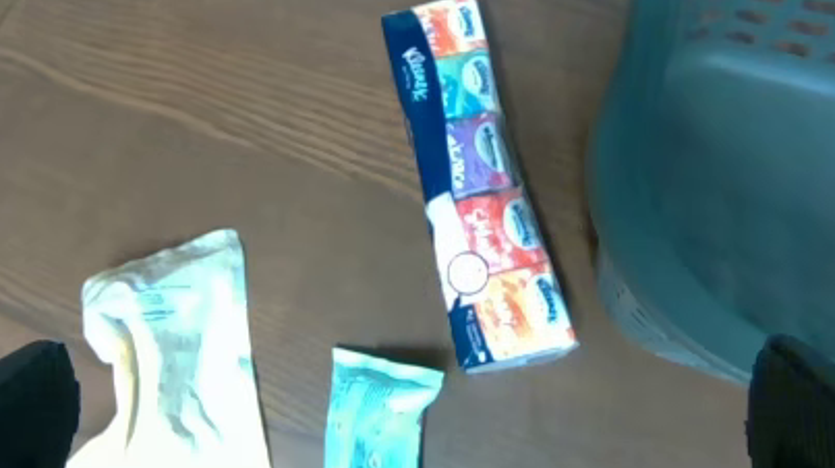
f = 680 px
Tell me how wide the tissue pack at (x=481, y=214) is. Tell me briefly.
Close to 6.5 cm.

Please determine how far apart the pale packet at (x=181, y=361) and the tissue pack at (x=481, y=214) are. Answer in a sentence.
They're about 23.1 cm apart.

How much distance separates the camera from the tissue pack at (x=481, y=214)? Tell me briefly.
Close to 44.5 cm.

